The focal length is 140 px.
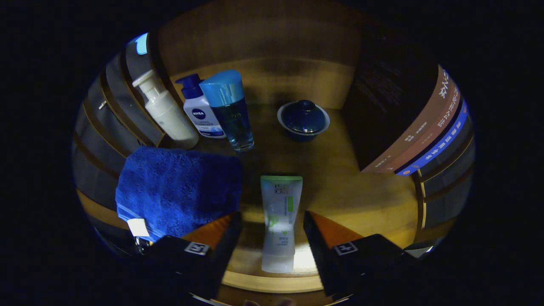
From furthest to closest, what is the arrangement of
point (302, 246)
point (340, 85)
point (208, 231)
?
point (340, 85) > point (302, 246) > point (208, 231)

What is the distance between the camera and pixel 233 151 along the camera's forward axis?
0.22 m

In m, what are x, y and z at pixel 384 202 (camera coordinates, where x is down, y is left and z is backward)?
(0.079, -0.175, -0.160)

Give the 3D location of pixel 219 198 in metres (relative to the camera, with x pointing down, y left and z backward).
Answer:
(0.045, 0.055, -0.127)

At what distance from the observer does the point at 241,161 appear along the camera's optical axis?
0.21 meters

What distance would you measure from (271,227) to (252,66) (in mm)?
283

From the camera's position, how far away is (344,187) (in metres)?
0.18

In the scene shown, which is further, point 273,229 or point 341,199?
point 341,199

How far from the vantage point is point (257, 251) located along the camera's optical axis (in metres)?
0.14

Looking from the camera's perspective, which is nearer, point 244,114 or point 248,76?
point 244,114

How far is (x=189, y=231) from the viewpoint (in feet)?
0.32

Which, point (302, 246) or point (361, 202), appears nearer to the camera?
point (302, 246)

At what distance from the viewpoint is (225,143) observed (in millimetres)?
230

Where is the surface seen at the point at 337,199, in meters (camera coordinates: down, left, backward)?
(0.064, -0.087, -0.172)

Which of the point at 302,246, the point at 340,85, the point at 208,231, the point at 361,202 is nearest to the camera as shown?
the point at 208,231

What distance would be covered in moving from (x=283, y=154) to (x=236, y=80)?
0.14m

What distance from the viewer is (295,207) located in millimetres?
165

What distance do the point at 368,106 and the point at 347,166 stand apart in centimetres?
11.5

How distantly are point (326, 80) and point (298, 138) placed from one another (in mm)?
142

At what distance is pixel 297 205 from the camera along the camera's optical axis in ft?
0.55

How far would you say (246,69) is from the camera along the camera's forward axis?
0.20m

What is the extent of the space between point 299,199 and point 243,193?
0.08 m

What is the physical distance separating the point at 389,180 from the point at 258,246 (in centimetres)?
23.6
